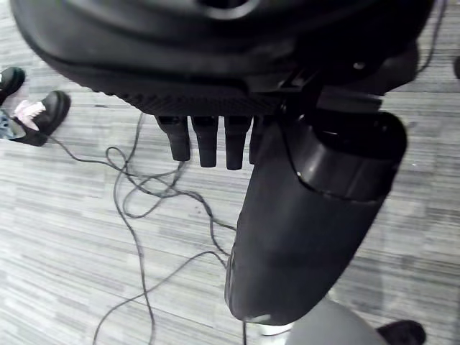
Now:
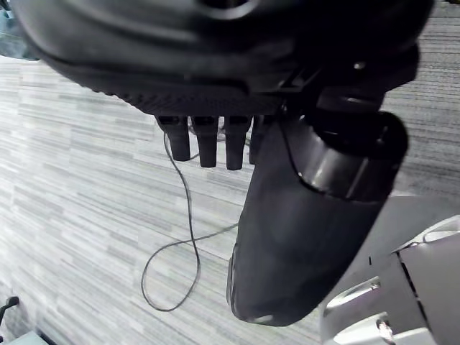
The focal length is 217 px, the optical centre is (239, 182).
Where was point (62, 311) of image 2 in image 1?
out of view
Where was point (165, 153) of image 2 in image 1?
[116, 209]
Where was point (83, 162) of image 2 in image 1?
[28, 222]
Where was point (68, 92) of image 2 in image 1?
[15, 150]
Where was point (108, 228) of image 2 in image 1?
[56, 293]
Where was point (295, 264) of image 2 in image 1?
on the gripper
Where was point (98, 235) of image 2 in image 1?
[45, 301]
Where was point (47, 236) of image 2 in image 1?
out of view
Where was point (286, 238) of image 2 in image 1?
on the gripper
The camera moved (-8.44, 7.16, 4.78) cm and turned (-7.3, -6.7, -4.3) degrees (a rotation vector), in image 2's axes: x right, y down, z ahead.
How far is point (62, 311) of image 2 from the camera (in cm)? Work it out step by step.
In image 1: out of view, so can't triangulate
Depth: about 117.9 cm
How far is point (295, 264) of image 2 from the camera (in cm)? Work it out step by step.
In image 1: it moves with the camera, so can't triangulate
Depth: about 7.3 cm
